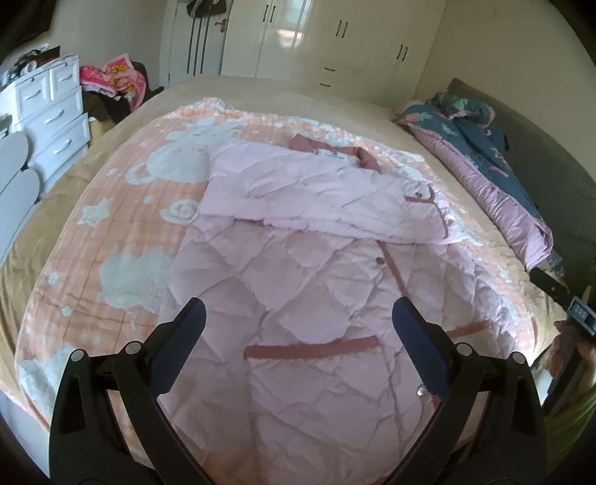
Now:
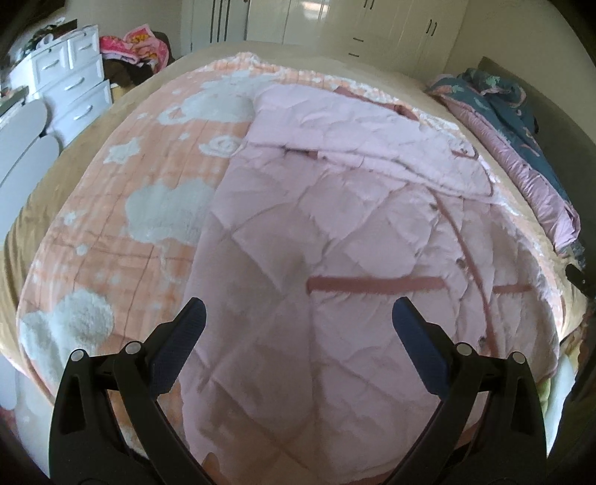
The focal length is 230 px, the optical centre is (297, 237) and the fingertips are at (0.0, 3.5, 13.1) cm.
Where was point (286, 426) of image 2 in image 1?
[231, 459]
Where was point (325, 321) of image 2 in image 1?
[258, 382]
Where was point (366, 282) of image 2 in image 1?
[296, 349]
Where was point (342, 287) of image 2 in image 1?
[274, 354]
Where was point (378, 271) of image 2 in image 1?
[309, 337]
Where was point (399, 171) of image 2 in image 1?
[344, 230]
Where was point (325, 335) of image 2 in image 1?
[258, 392]
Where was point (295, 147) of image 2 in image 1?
[241, 218]
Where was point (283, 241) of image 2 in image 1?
[224, 315]
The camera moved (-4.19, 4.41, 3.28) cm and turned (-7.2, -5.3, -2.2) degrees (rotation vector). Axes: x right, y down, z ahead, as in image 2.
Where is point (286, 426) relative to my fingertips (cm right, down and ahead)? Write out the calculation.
In image 1: (231, 459)
Lens distortion: too large to triangulate
Estimated depth ≈ 10.8 cm
Right of the camera ≈ -0.7 cm
Down from the camera ≈ 11.8 cm
Offset = (right, down, depth) − fingertips = (-0.7, 11.8, 10.8) − (0.0, 3.5, 13.1) = (-0.7, 8.3, -2.3) cm
Between the fingers? no
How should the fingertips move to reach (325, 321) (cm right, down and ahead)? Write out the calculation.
In image 1: (258, 382)
Lens distortion: too large to triangulate
Estimated depth ≈ 15.7 cm
Right of the camera ≈ 2.0 cm
Down from the camera ≈ 6.0 cm
Offset = (right, down, depth) − fingertips = (2.0, 6.0, 15.7) − (0.0, 3.5, 13.1) = (2.0, 2.5, 2.6) cm
Between the fingers? no
